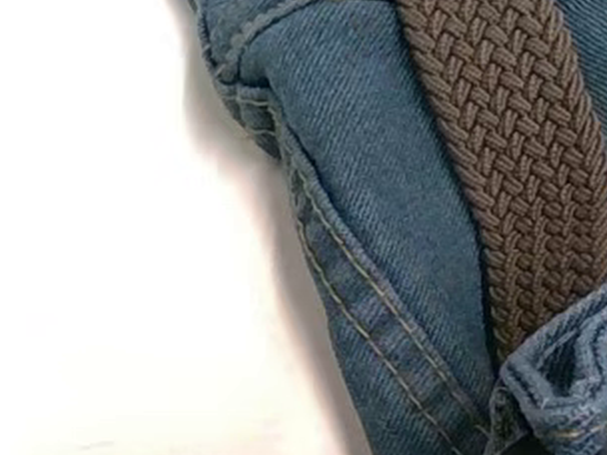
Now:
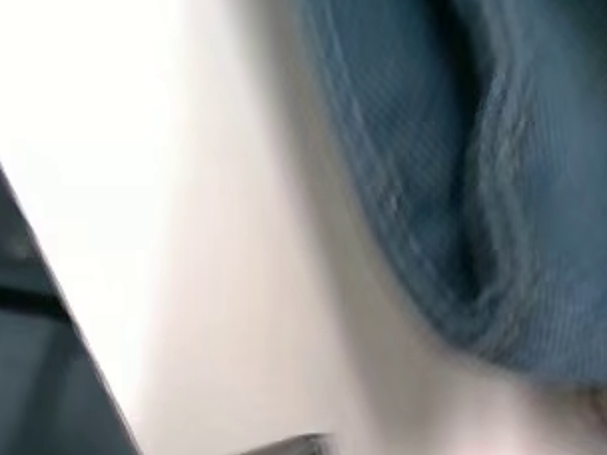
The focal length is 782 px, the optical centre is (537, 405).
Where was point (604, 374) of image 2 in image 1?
moved
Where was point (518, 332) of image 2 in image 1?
moved
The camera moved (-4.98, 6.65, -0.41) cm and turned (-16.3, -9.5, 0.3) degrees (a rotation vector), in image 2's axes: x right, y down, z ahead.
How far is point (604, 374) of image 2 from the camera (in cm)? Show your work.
In image 1: it moved, so can't triangulate
Depth by eye ≈ 10.3 cm
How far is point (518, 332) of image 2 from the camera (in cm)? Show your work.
In image 1: it moved, so can't triangulate
Depth by eye ≈ 9.7 cm
